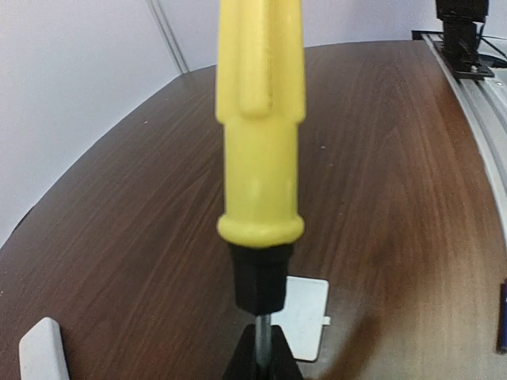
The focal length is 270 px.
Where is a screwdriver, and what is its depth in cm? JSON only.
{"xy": [261, 99], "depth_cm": 4.7}
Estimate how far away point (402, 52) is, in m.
0.403
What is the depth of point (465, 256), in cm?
13.1
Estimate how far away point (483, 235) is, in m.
0.134
